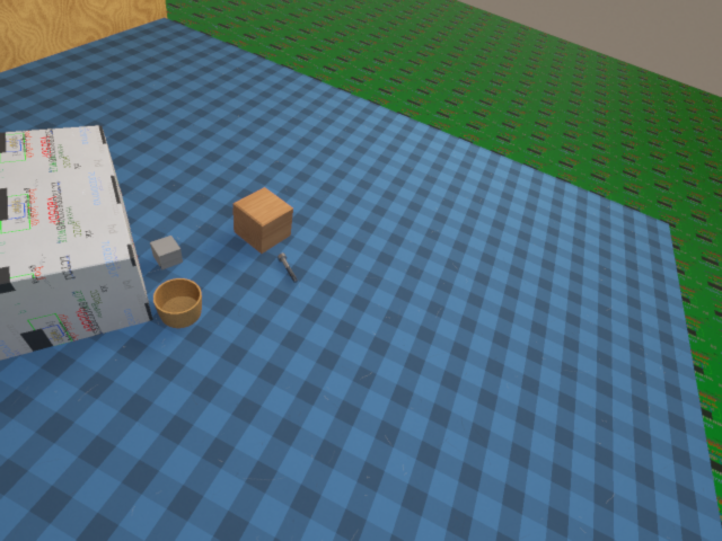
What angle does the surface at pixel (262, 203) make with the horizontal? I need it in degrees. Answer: about 0°
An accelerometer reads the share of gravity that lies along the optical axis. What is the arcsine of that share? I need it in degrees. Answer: about 48°
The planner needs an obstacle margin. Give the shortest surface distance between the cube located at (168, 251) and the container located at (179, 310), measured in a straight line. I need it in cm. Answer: about 3.6 cm
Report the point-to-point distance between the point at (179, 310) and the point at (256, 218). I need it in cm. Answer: about 11.6 cm
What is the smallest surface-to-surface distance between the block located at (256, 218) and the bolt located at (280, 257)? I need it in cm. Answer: about 1.6 cm
